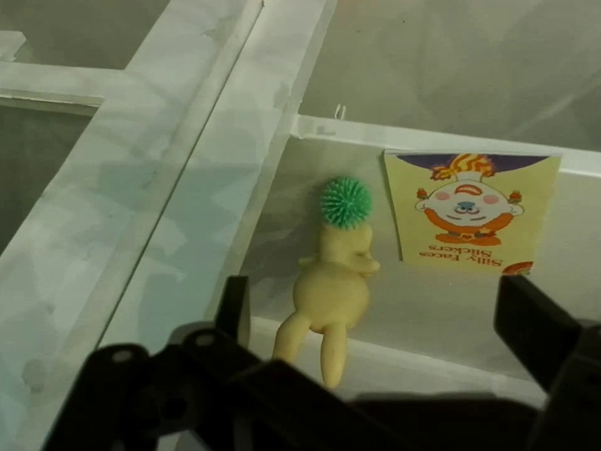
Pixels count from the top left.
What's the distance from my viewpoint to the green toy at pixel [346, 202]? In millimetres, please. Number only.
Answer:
334
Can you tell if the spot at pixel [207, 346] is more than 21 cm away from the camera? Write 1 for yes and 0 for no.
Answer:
0
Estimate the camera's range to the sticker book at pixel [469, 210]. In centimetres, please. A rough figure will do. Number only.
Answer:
34
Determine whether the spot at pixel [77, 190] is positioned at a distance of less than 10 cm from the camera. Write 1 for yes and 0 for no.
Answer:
0
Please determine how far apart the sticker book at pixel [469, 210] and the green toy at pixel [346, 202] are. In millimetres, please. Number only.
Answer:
90
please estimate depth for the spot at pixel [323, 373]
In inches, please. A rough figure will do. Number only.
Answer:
12
